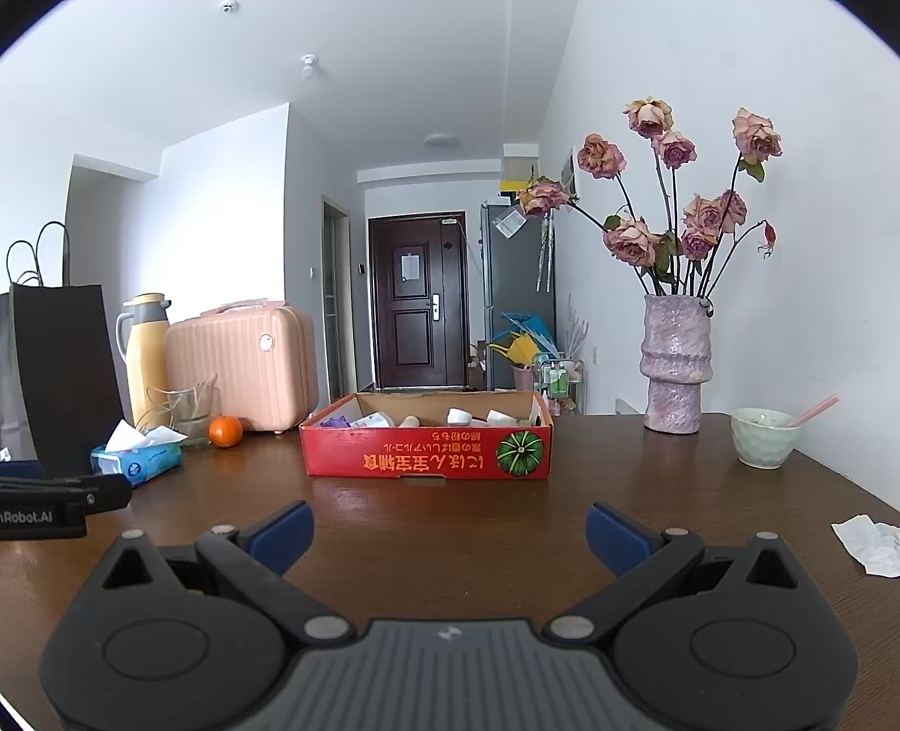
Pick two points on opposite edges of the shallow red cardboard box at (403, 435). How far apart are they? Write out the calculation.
Physical size ≈ 32.9 cm
Opposite edges: (300, 435), (554, 435)
Size in pixels = 554 − 300 = 254 px
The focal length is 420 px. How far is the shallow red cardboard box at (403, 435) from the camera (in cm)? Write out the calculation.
Distance = focal length × physical size / size in pixels = 420 × 32.9 / 254 = 54.4 cm
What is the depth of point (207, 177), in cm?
259.4
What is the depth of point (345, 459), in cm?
53.6
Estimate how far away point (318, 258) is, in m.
3.42
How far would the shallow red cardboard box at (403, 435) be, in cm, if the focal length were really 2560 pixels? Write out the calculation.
Distance = focal length × physical size / size in pixels = 2560 × 32.9 / 254 = 331.6 cm
